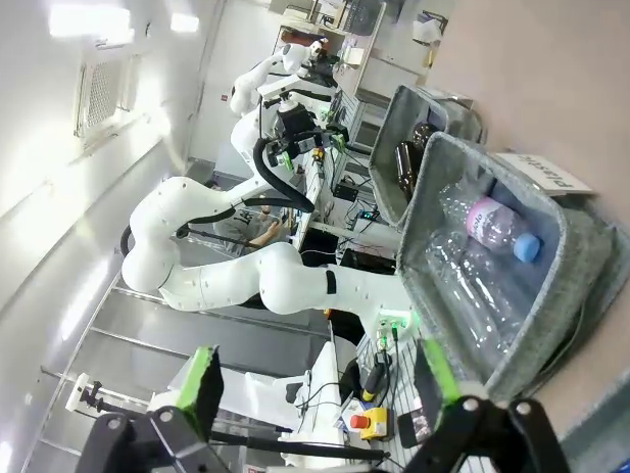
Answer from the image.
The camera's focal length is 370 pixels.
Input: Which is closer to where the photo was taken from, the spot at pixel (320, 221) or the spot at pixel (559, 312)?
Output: I'd say the spot at pixel (559, 312).
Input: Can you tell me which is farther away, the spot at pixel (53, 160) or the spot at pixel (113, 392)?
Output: The spot at pixel (113, 392).
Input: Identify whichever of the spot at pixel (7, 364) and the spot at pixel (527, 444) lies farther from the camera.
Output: The spot at pixel (7, 364), by depth.
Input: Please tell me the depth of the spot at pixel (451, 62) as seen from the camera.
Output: Somewhere near 69 centimetres.
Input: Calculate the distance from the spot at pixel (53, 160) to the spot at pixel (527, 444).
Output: approx 275 centimetres
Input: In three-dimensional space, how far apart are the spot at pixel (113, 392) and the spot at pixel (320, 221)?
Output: Looks like 236 centimetres.
